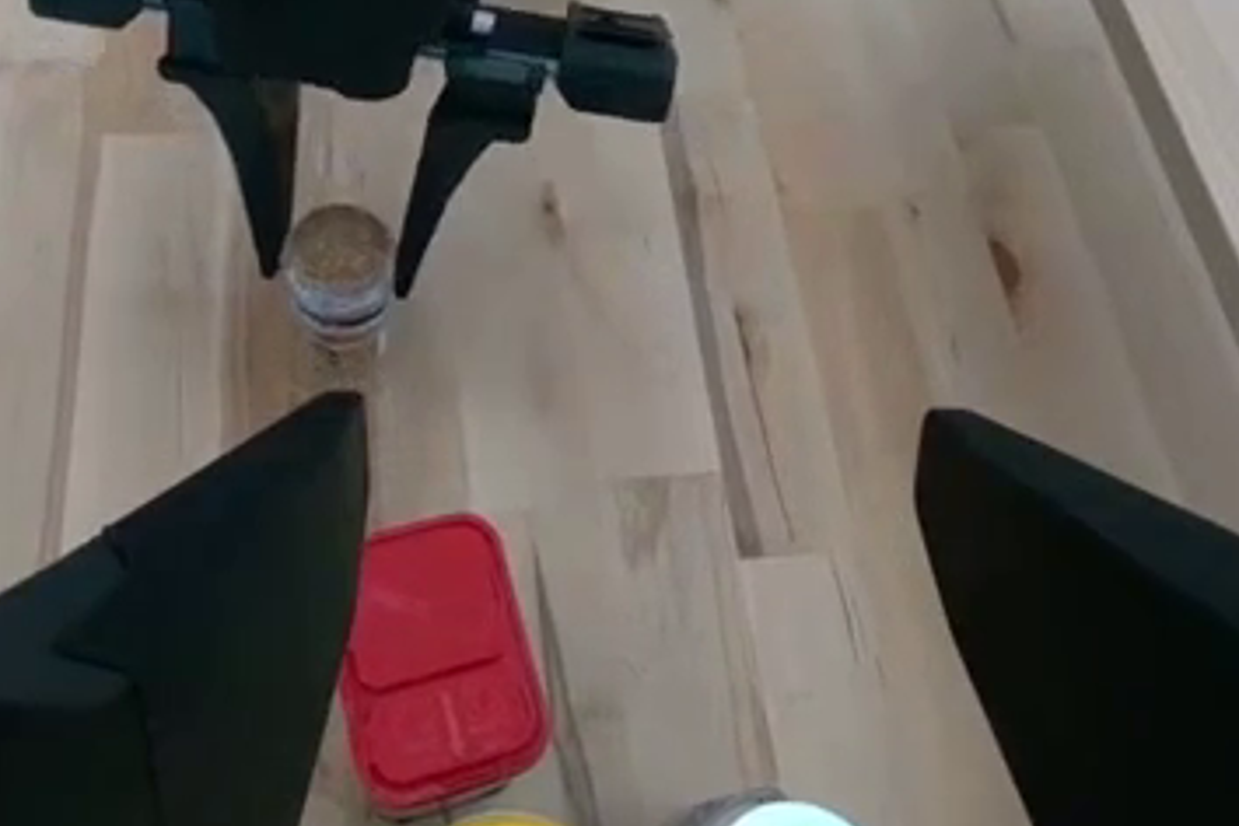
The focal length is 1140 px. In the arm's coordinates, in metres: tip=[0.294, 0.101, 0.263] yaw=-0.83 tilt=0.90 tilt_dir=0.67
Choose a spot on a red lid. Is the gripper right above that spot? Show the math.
Red lid: at (442, 691)
Where the gripper would land: (514, 737)
Offset right in the image ≈ -0.018 m
Offset up in the image ≈ 0.010 m
Image right, in the arm's axes = (cos(yaw), sin(yaw)) = (cos(-0.83), sin(-0.83)) = (0.675, -0.738)
Image up, in the arm's axes = (-sin(yaw), cos(yaw)) = (0.738, 0.675)
Move = offset right × image right + offset up × image up = -0.018 × (0.675, -0.738) + 0.010 × (0.738, 0.675) = (-0.005, 0.020) m
Target = tip + move = (0.294, 0.101) + (-0.005, 0.020) = (0.289, 0.121) m
Distance to move = √((-0.005)² + 0.020²) = 0.021 m
Lined up (within 0.02 m)? 0.021 ≥ 0.02, so no
